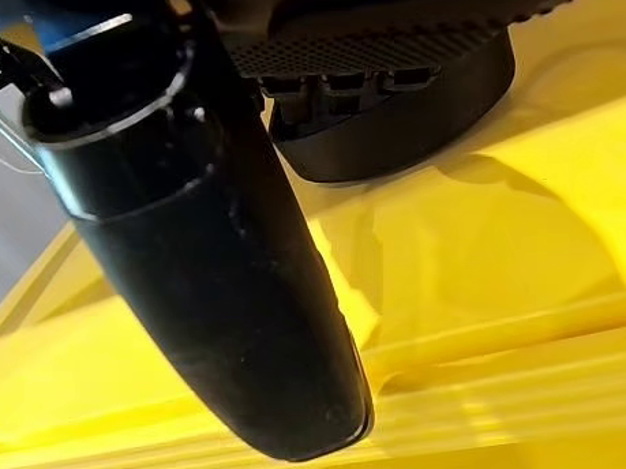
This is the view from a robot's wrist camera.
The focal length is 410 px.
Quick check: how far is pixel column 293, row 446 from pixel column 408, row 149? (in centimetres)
~13.5 cm
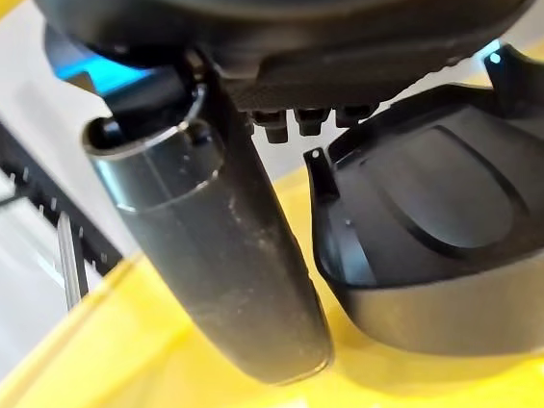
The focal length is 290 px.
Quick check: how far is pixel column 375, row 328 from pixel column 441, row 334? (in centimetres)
~2.0 cm
